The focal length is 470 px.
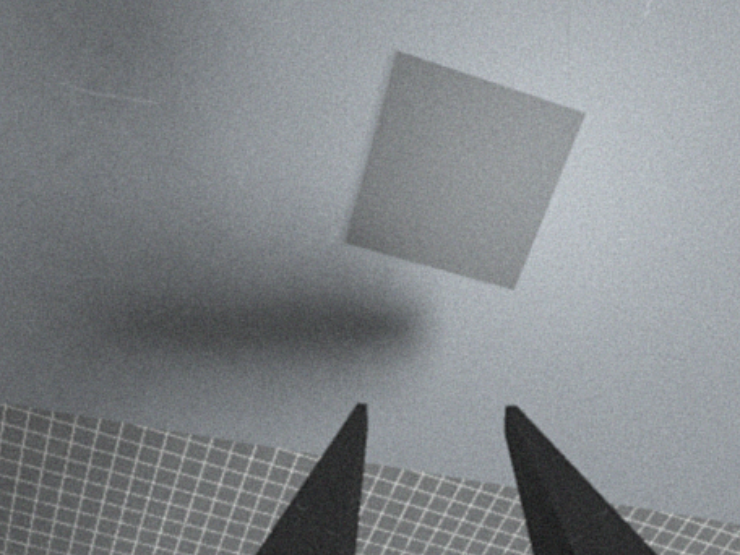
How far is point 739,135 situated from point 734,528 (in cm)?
21.8

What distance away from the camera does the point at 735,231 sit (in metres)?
0.199

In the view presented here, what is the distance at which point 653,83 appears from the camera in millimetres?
180

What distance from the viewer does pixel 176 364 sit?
22.7cm

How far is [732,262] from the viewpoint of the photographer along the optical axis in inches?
8.02

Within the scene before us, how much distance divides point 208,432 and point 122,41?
0.575 ft

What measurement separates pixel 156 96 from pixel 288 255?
79 millimetres

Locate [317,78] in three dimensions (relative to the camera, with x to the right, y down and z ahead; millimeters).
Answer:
(-20, -77, 184)

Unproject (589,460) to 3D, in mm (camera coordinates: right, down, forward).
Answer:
(114, 95, 241)

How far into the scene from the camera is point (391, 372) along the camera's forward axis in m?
0.226

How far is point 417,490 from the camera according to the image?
9.88 inches

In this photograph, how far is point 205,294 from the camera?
0.215m

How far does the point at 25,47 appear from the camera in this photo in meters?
0.183

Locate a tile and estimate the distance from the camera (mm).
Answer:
[460, 172], 192 mm

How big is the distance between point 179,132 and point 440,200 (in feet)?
0.354
